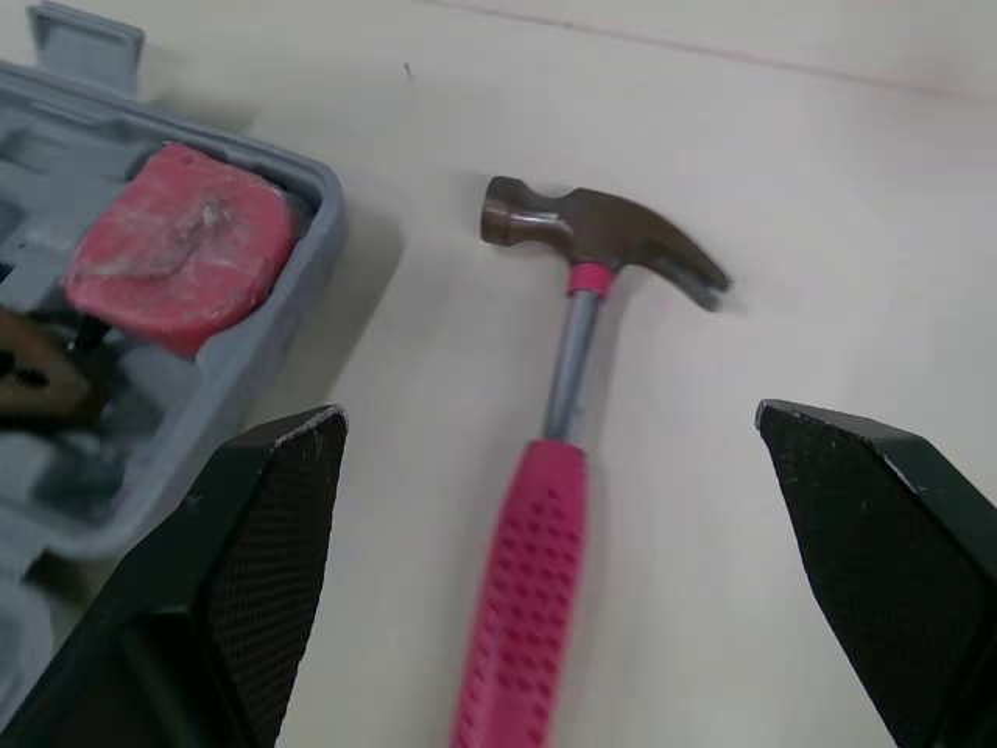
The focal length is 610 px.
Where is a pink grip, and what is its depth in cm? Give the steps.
Location: (538, 544)
Opposite edges: (481, 590), (571, 607)
Apparent span = √((571 − 481)² + (607 − 590)²) = 92 px
True span ≈ 2.1 cm
Depth = focal length × true span ÷ apparent span = 610 × 2.1 ÷ 92 = 13.9 cm
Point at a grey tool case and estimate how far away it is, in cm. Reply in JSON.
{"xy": [81, 491], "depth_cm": 14.9}
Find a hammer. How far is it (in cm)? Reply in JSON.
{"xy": [600, 232], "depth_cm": 17.4}
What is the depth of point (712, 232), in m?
0.186
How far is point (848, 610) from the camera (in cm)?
7.6
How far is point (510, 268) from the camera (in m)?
0.181
